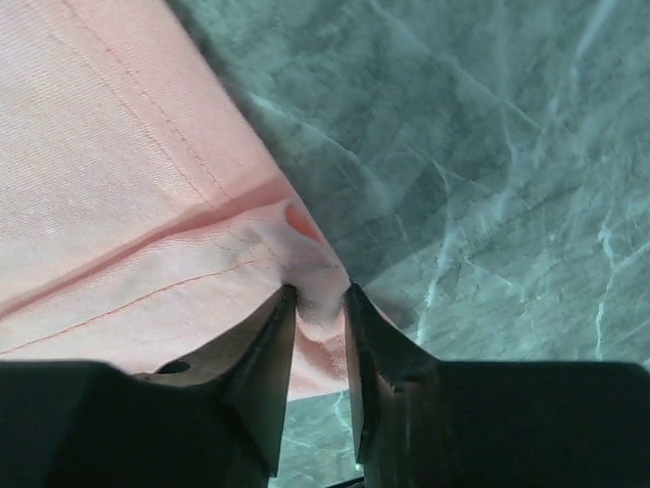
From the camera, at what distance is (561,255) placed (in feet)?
0.472

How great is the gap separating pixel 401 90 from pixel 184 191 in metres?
0.065

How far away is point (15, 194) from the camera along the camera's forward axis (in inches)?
4.38

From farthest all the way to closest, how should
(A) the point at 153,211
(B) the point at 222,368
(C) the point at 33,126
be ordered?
1. (A) the point at 153,211
2. (C) the point at 33,126
3. (B) the point at 222,368

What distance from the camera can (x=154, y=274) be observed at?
134 millimetres

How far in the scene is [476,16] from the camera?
0.088 metres

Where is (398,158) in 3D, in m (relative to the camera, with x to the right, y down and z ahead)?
(0.021, -0.024, 0.113)

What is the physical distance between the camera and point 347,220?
0.128 meters

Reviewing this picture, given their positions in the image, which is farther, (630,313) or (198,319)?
(630,313)

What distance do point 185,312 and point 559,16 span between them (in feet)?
0.467

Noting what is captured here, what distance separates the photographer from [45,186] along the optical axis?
11.0 cm

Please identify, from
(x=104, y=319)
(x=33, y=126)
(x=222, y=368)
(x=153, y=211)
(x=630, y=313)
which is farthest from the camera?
(x=630, y=313)

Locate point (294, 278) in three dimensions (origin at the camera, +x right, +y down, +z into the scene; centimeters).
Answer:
(-1.0, 1.2, 13.8)

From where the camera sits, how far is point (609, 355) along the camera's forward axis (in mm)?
198

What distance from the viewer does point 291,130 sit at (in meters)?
0.106

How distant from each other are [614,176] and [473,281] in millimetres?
57

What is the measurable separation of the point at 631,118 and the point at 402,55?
0.068m

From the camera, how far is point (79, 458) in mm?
32

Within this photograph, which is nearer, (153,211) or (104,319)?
(153,211)

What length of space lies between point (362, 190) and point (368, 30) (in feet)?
0.147

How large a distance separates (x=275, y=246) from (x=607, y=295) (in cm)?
13.8

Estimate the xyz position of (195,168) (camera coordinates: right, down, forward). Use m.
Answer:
(-0.035, -0.020, 0.109)

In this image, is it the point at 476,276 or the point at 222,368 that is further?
the point at 476,276
